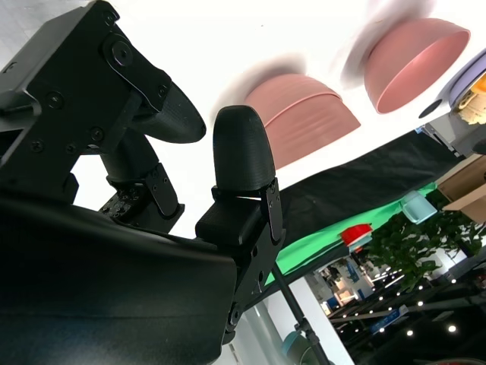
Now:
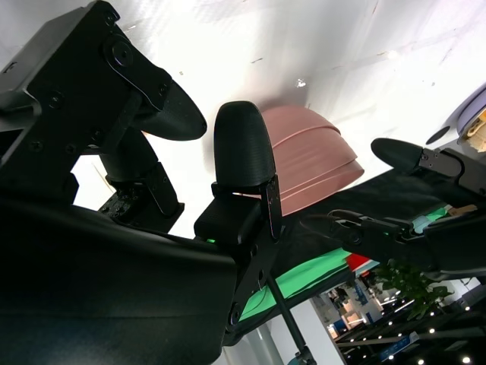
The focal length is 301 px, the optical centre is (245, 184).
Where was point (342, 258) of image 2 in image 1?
[337, 234]
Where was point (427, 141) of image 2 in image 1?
[420, 115]
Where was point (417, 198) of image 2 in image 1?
[409, 173]
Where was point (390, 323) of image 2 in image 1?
[381, 298]
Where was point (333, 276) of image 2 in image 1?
[328, 252]
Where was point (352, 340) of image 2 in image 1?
[345, 316]
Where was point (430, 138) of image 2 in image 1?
[423, 111]
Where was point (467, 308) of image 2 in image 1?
[453, 280]
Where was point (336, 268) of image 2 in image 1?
[330, 244]
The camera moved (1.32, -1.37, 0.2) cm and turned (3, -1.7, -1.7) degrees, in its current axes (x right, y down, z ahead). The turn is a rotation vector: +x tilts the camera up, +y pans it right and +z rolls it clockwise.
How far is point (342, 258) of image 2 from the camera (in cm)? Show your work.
In image 1: (337, 234)
Lens distortion: small
Without the rotation = (337, 234) rotated by (-3, 1.7, 1.7) degrees = (346, 254)
Parallax in x = 346 - 342 = 4 px, too small to triangulate
Depth by eye ≈ 88.7 cm
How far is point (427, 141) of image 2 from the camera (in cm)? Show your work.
In image 1: (420, 115)
Lens distortion: small
Without the rotation = (420, 115) rotated by (-3, 1.7, 1.7) degrees = (432, 136)
Parallax in x = 432 - 427 = 5 px, too small to triangulate
Depth by eye ≈ 69.3 cm
